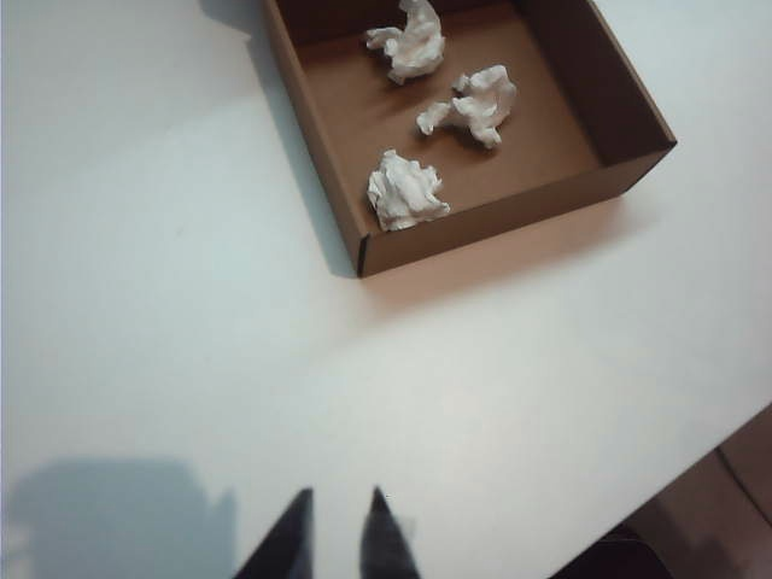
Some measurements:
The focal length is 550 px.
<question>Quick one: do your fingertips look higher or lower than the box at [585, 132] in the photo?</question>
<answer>lower</answer>
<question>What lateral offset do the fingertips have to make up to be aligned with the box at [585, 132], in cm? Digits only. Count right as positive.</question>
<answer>+14.4</answer>
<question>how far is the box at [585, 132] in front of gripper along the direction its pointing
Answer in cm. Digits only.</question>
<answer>34.3</answer>
